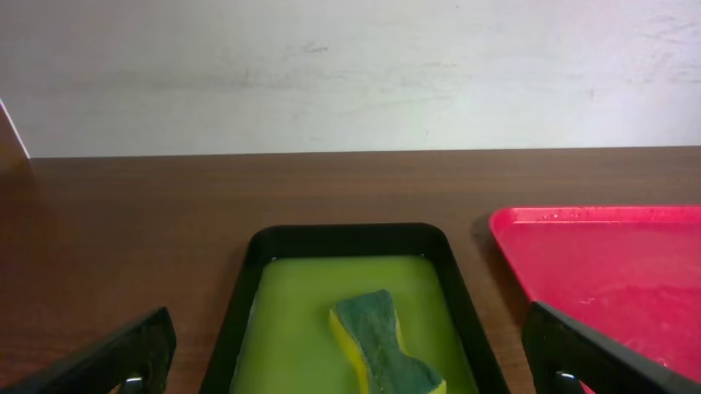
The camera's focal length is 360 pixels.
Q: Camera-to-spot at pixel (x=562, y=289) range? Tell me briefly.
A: Close to 13.1 inches.
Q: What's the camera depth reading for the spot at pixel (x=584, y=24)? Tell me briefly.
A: Maybe 20.7 inches.
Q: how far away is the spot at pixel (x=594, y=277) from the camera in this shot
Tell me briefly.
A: It's about 13.6 inches away.
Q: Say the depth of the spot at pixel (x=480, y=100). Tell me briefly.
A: The spot at pixel (x=480, y=100) sits about 23.0 inches away.
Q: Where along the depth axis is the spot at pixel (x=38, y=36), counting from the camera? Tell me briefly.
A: Looks like 20.6 inches.
